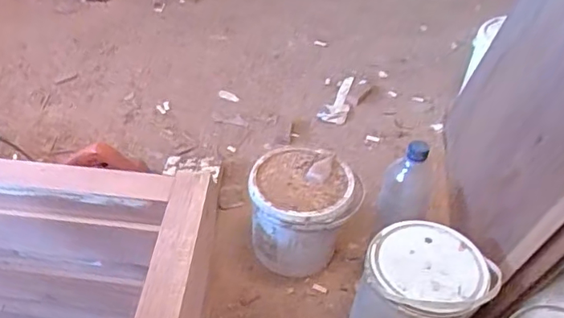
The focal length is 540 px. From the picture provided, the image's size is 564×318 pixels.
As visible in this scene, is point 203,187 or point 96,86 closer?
point 203,187

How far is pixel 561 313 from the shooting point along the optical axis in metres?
0.874

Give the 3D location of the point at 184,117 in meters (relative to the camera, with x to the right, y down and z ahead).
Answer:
(-0.277, -0.118, 1.523)

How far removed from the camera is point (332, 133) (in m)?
1.508

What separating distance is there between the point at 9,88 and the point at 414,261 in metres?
1.358

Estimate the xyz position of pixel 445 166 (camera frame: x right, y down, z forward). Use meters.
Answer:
(0.400, 0.022, 1.431)

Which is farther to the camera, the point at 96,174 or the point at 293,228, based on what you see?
the point at 293,228

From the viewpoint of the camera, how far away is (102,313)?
0.692 metres

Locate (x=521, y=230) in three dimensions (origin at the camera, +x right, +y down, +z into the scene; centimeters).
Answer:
(38.8, 12.1, 95.8)

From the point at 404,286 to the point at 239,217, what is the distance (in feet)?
1.546

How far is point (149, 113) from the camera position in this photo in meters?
1.551

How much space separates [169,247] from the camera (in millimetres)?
485

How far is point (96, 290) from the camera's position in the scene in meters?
0.648

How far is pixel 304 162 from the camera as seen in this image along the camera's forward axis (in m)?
1.071

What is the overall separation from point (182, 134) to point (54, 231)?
0.913 metres

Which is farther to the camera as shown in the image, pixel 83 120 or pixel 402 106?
pixel 402 106

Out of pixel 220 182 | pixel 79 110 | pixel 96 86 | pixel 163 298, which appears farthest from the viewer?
pixel 96 86

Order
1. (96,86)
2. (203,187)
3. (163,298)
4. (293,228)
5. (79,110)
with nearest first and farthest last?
1. (163,298)
2. (203,187)
3. (293,228)
4. (79,110)
5. (96,86)

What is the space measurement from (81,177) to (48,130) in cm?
100.4

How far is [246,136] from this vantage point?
58.41 inches

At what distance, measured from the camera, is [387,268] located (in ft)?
2.957

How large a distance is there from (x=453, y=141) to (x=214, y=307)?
0.771 meters

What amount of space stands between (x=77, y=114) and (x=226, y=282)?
673mm
